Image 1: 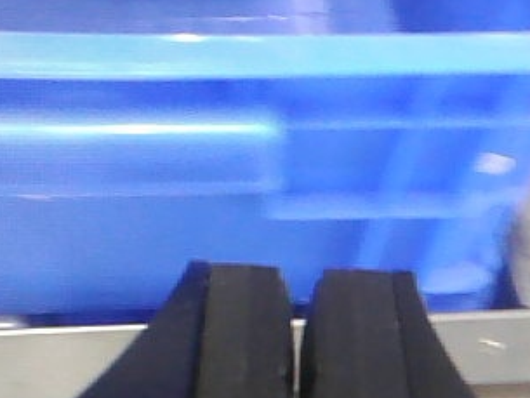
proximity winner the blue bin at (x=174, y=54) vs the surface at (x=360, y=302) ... the surface at (x=360, y=302)
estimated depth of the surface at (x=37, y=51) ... 21.6 cm
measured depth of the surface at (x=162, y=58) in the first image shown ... 21.9 cm
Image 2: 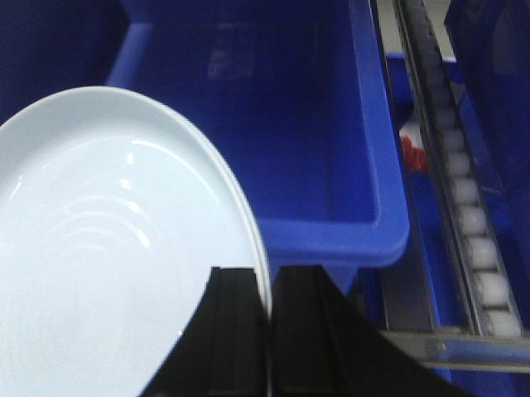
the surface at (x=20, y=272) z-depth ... 16.4 cm
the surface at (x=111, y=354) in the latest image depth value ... 14.4 cm
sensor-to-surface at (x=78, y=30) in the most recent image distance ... 52.3 cm
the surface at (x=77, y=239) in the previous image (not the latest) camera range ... 29.2 cm
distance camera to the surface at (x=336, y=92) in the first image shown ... 23.8 cm
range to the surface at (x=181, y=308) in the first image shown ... 10.8 cm
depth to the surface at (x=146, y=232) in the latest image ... 15.0 cm
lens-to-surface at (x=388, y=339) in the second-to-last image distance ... 10.4 cm
